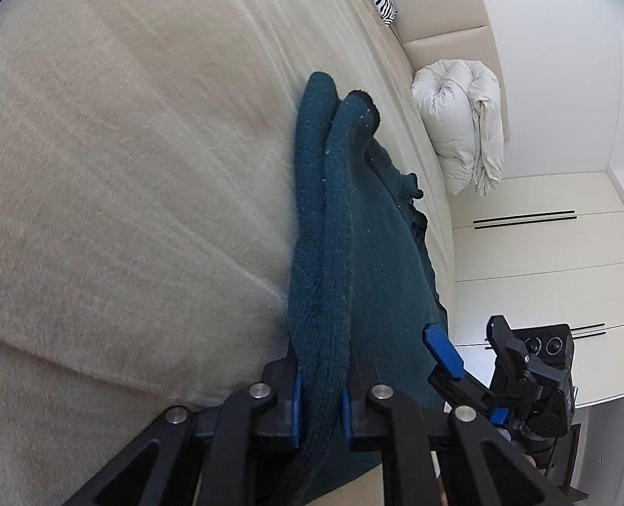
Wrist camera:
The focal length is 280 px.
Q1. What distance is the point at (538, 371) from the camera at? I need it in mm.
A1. 154

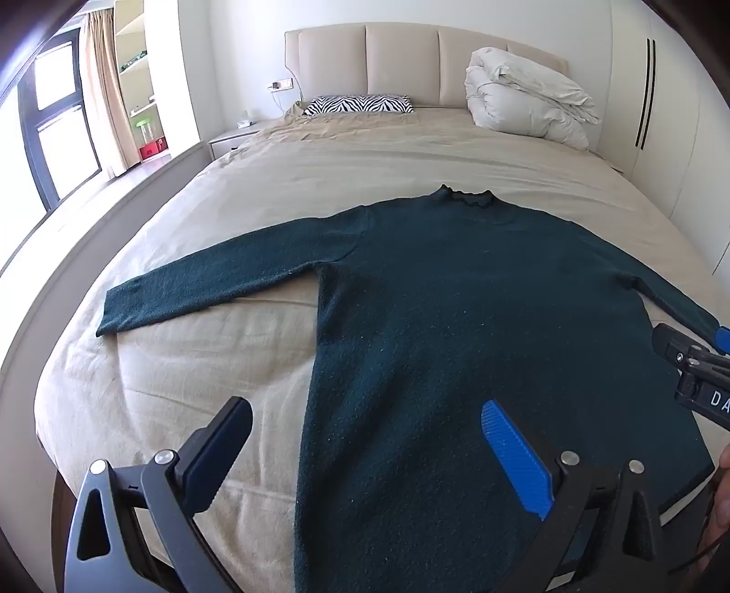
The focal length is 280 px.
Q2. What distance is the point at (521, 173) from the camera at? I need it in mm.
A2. 615

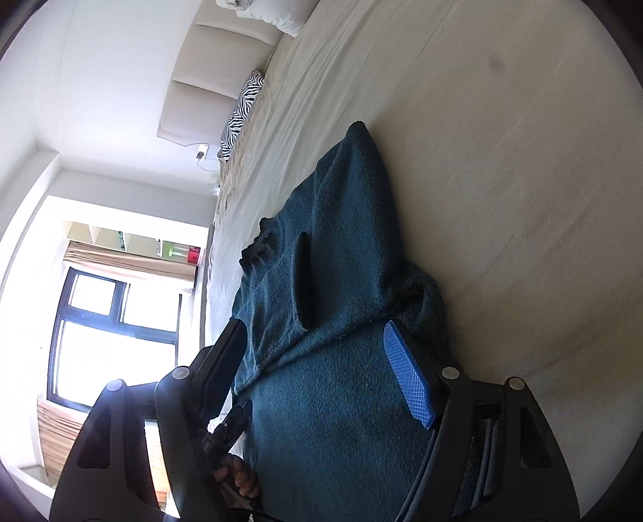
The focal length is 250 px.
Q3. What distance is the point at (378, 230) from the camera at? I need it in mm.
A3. 162

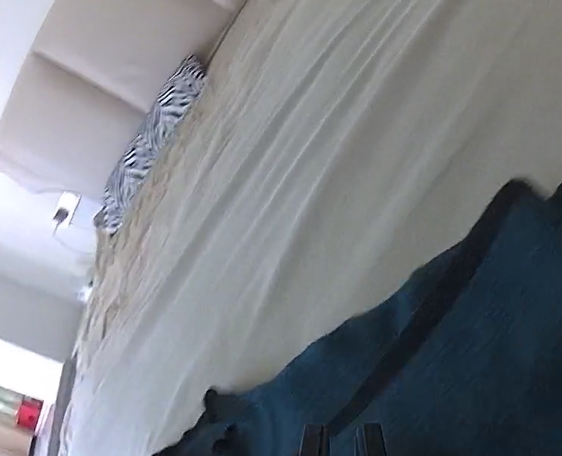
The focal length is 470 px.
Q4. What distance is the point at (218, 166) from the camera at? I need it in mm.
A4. 691

